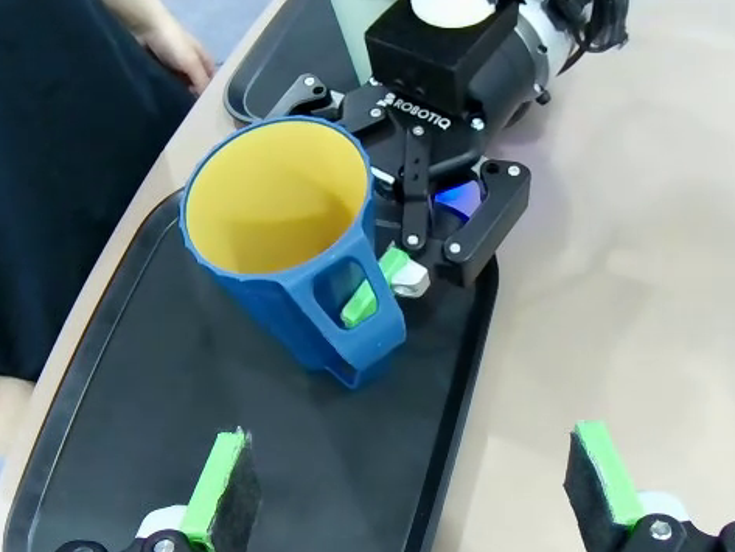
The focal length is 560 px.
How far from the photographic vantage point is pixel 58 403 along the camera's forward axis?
344mm

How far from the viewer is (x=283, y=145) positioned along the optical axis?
23.8 centimetres

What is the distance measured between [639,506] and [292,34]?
1.733ft

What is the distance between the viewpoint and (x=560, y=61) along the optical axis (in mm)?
293

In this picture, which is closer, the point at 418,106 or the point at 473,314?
the point at 418,106

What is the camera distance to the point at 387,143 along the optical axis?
27.0 cm

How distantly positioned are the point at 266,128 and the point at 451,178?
0.09 meters

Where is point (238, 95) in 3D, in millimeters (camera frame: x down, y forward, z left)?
(-161, 478, 117)

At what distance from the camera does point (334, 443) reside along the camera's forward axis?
0.30m

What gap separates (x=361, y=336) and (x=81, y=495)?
22.5 centimetres

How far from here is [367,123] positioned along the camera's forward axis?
0.896ft

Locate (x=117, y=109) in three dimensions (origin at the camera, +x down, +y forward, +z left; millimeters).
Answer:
(-153, 469, 232)

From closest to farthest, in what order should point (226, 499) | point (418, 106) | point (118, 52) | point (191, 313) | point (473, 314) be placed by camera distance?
point (226, 499)
point (418, 106)
point (473, 314)
point (191, 313)
point (118, 52)

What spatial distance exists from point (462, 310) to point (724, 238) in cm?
18.6

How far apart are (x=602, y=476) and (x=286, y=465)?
0.22 meters

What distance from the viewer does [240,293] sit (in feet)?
0.69

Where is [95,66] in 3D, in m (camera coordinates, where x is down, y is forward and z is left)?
(-0.186, 0.438, 0.244)

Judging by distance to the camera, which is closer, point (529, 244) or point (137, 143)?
point (529, 244)

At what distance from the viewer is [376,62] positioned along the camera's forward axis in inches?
10.35

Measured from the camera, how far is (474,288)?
1.094ft

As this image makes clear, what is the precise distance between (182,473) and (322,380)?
0.10 meters

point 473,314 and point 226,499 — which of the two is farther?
point 473,314

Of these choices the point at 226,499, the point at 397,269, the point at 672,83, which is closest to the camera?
the point at 226,499
